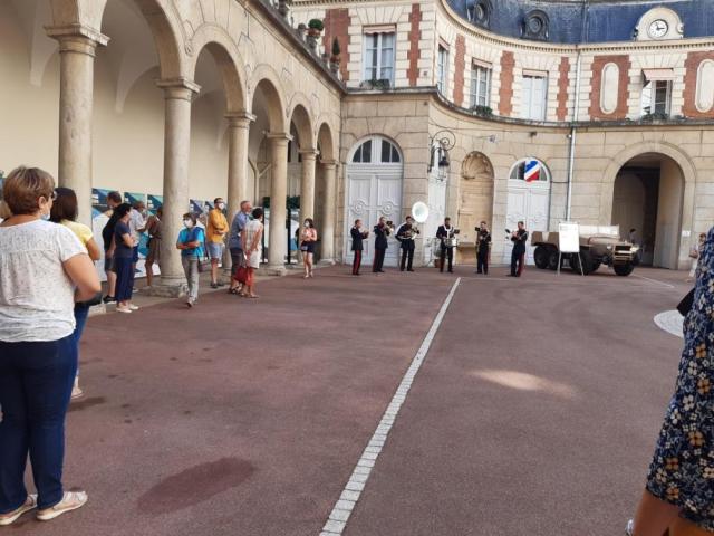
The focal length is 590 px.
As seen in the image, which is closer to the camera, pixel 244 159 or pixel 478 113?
pixel 244 159

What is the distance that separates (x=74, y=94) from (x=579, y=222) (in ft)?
71.0

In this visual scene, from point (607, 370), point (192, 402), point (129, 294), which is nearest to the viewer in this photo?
point (192, 402)

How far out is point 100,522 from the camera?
2.85 metres

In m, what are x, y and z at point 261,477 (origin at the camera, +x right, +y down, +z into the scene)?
(-0.55, 1.21, 3.39)

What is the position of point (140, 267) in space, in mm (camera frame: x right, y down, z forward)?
(-5096, -13, 13766)

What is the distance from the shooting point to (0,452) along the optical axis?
2738 millimetres

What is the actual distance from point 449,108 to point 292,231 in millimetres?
7598

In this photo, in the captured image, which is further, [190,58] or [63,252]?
[190,58]

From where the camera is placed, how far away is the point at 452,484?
3385mm

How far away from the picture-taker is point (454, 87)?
899 inches

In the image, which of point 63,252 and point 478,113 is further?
point 478,113

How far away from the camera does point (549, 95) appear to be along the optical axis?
2488cm

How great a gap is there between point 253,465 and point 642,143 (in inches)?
987

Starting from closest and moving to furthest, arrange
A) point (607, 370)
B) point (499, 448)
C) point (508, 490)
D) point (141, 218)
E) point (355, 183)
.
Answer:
point (508, 490), point (499, 448), point (607, 370), point (141, 218), point (355, 183)

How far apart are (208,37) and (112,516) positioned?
962 centimetres

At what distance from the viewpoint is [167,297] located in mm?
10109

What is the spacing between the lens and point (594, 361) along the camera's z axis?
22.2 feet

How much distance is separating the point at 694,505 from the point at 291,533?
6.09 feet

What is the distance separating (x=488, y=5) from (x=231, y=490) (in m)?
24.5

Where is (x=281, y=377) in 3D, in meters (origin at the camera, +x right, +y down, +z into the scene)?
(-0.70, 1.03, 5.48)

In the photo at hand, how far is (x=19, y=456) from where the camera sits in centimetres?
277

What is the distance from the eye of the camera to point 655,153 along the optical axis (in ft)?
82.2
